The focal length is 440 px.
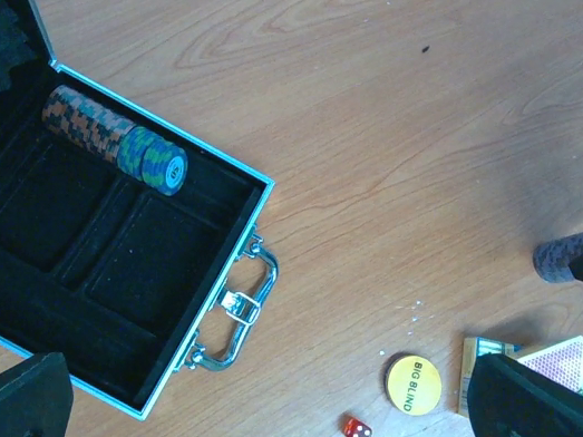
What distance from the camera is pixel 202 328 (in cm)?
34.9

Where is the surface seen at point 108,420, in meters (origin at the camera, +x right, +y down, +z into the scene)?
(-0.140, 0.155, 0.322)

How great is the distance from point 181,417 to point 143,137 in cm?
22.1

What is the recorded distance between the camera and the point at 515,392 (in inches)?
3.13

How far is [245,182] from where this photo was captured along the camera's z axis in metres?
0.361

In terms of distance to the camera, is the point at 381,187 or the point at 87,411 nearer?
the point at 87,411

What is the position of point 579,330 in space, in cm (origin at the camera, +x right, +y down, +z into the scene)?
(26.6, 10.4, 41.5)

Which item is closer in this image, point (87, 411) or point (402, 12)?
point (87, 411)

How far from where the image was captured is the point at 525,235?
42.9cm

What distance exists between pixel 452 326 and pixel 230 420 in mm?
208

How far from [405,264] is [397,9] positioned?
10.66 inches

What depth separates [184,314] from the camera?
316 millimetres

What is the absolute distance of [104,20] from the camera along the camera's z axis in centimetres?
40.1

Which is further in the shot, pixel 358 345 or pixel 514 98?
pixel 514 98

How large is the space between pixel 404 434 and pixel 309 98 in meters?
0.309

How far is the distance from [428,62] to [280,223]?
23.4cm

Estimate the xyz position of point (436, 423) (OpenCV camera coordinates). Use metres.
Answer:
(0.121, 0.172, 0.369)

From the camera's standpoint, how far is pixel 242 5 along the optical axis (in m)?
0.433

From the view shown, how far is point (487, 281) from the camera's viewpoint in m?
0.409

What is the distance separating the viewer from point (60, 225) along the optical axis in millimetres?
339

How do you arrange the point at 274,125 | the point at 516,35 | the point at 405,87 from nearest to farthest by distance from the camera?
1. the point at 274,125
2. the point at 405,87
3. the point at 516,35

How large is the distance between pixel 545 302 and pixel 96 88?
17.44 inches

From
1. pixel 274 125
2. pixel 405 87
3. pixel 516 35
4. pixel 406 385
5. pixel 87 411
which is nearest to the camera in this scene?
pixel 87 411
